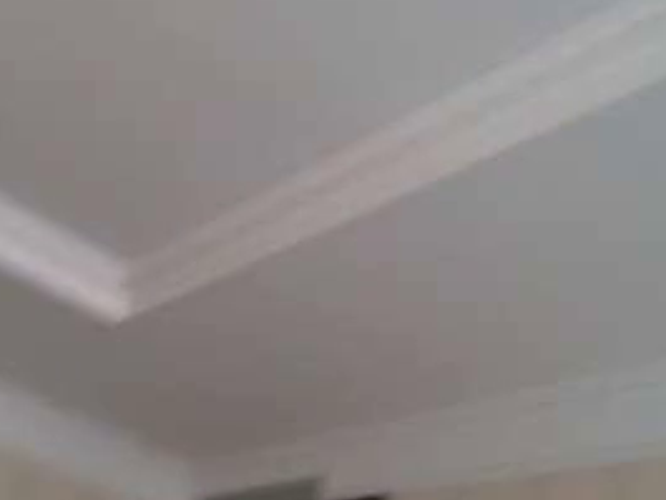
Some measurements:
**Question:** camera distance: point (632, 370) less than point (272, 31)?
[A] No [B] Yes
**Answer:** A

**Question:** Which is nearer to the camera, would you say: point (584, 438) or point (498, 182)?
[A] point (498, 182) [B] point (584, 438)
**Answer:** A

**Question:** Which of these two is further from the camera: point (431, 498), point (177, 86)?
[A] point (431, 498) [B] point (177, 86)
**Answer:** A

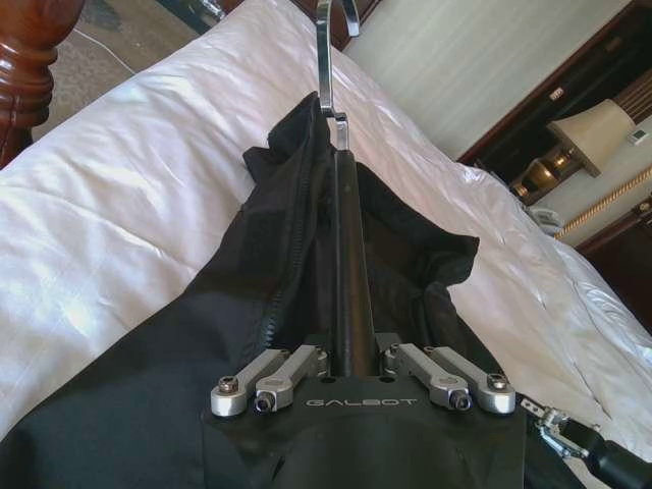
**Question:** camera distance: point (637, 378) less than point (627, 21)?
[A] Yes [B] No
**Answer:** A

**Question:** Which is nearer to the camera, would you say: point (598, 109) or point (439, 16)?
[A] point (598, 109) [B] point (439, 16)
**Answer:** A

**Question:** Which of these two is further from the camera: point (154, 433), point (167, 74)?
[A] point (154, 433) [B] point (167, 74)
**Answer:** B

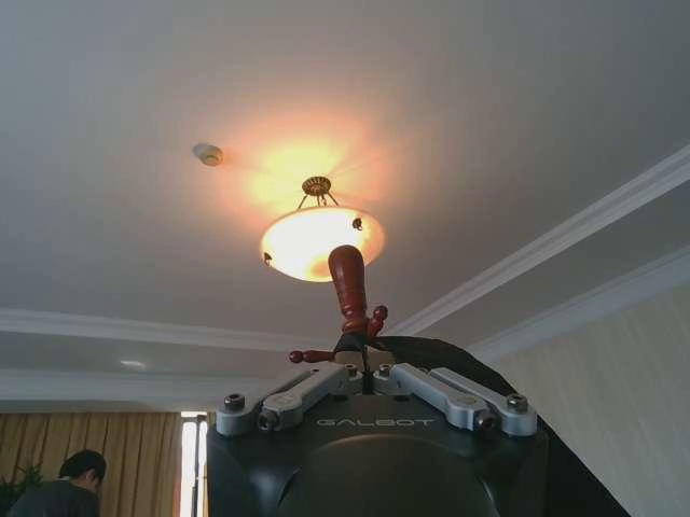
**Question:** camera distance: the glowing ceiling lamp @ (317, 237) less than point (502, 273)?
[A] No [B] Yes
**Answer:** B

**Question:** Which is nearer to the camera, would you say: point (562, 46) or point (219, 345)?
[A] point (219, 345) [B] point (562, 46)
**Answer:** B

**Question:** Which of these two is further from the camera: point (644, 33), point (513, 243)?
[A] point (513, 243) [B] point (644, 33)
**Answer:** A

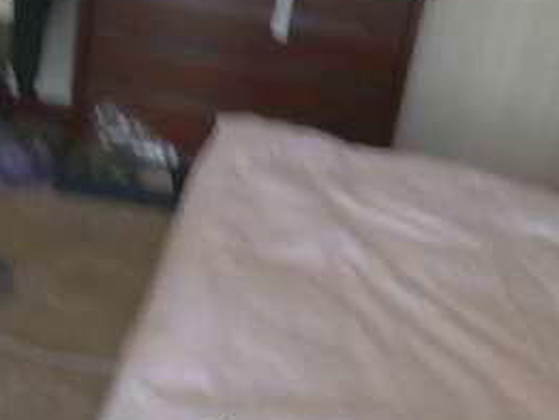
**Question:** camera distance: point (86, 219) less than point (408, 399)?
[A] Yes [B] No
**Answer:** B

**Question:** Which is nearer to the camera, would you say: point (315, 358) or point (326, 91)?
[A] point (326, 91) [B] point (315, 358)
**Answer:** B

**Question:** Which of these two is further from the camera: point (277, 178), point (180, 103)?
[A] point (180, 103) [B] point (277, 178)
**Answer:** A

